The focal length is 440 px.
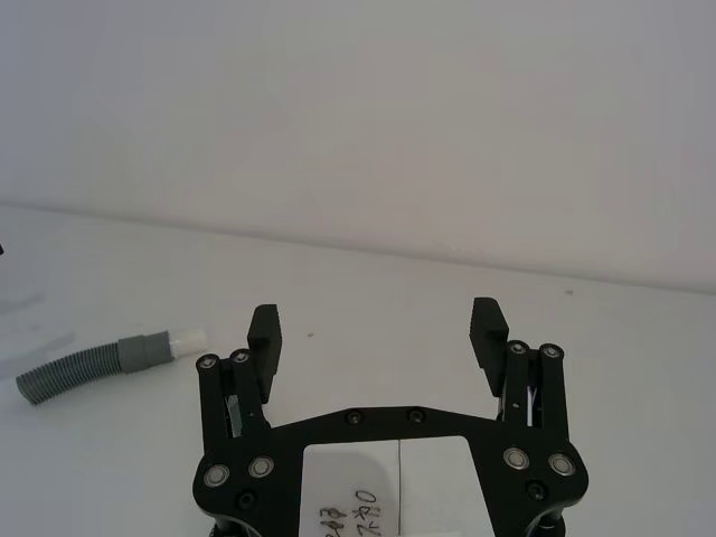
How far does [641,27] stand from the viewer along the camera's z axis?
0.335m

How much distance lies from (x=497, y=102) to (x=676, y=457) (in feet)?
0.984

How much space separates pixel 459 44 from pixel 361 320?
24.9 cm

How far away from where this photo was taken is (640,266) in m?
0.441

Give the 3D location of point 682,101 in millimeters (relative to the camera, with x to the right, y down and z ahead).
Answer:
(262, -136, 354)

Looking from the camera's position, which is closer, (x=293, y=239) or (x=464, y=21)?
(x=464, y=21)

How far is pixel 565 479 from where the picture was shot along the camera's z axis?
0.339ft

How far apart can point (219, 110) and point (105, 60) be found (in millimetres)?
122

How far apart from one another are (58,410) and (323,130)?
1.032 ft

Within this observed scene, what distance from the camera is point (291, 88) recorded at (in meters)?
0.409

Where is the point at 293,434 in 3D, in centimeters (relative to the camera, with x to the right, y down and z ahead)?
(-1.7, 4.4, 11.5)

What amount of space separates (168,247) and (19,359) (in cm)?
17.8

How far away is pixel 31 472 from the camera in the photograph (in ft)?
0.862

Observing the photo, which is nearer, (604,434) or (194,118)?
(604,434)

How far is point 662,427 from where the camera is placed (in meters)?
0.314

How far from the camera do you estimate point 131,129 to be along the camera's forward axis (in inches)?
18.35

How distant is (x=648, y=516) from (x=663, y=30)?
343 mm

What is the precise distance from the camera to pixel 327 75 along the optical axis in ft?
1.296

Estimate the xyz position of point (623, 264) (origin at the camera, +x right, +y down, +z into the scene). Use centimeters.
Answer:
(26.7, -0.4, 44.3)

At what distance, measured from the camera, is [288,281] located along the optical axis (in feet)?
1.428
